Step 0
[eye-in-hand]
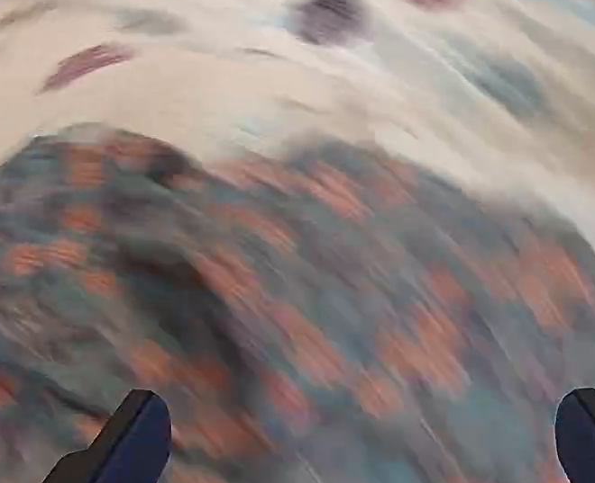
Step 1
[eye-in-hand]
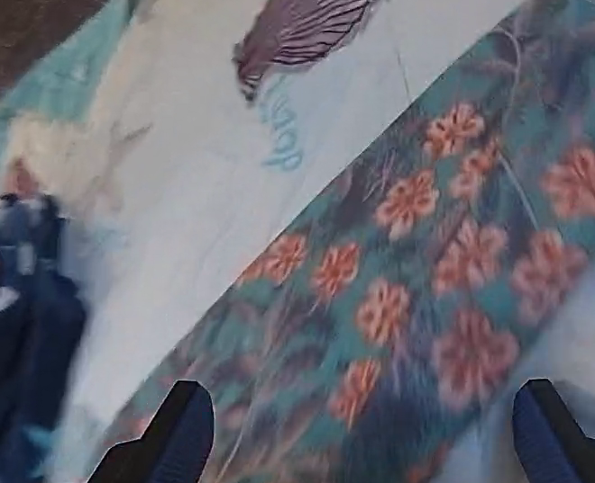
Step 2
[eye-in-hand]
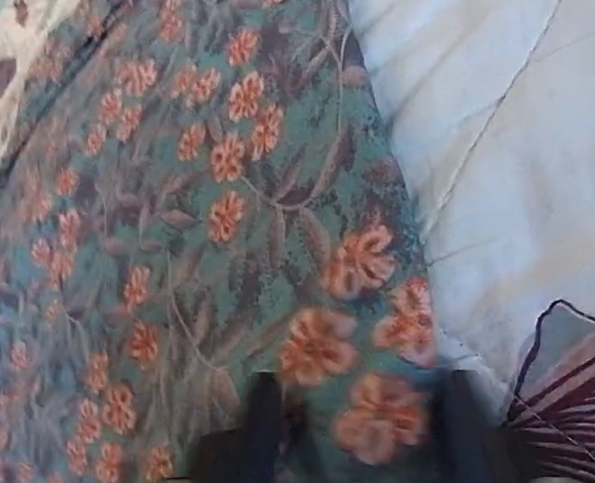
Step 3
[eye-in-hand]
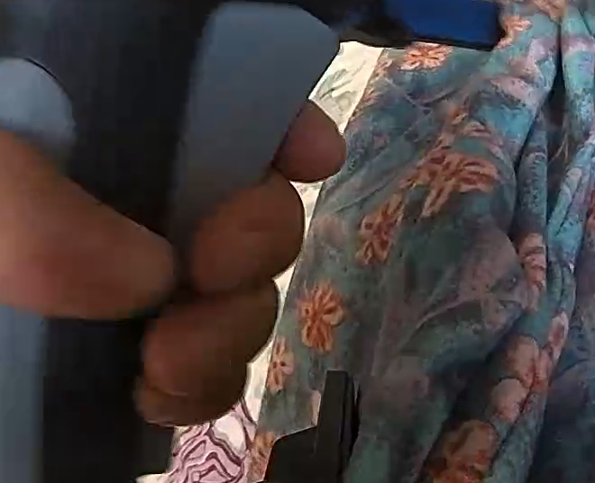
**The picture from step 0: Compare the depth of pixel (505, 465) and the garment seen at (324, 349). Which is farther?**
garment seen at (324, 349)

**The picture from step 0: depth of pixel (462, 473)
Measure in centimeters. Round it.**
18

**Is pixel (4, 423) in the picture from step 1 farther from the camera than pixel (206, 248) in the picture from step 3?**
yes

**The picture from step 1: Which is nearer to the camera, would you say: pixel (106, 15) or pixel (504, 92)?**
pixel (504, 92)

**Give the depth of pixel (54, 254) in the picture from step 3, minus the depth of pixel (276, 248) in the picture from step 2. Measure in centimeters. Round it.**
-9

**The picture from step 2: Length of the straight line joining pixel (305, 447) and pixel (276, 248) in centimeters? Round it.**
6

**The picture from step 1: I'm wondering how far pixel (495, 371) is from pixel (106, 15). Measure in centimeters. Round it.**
68

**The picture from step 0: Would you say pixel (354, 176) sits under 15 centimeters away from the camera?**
no

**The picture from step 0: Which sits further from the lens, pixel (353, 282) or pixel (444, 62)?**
pixel (444, 62)

